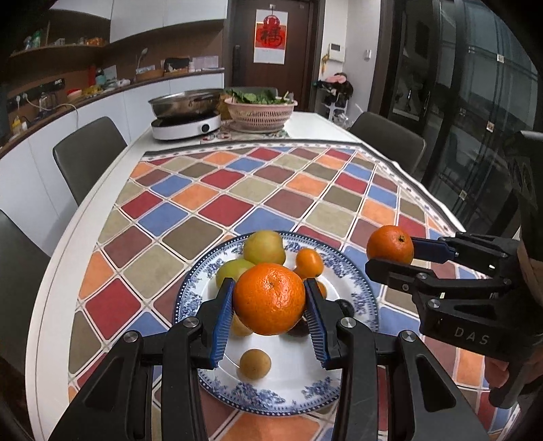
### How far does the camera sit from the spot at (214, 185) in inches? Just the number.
15.3

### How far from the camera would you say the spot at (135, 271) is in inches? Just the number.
9.1

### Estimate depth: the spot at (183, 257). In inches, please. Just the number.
10.1

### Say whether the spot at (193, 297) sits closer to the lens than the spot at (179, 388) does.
no

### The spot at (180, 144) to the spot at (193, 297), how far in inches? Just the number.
20.6

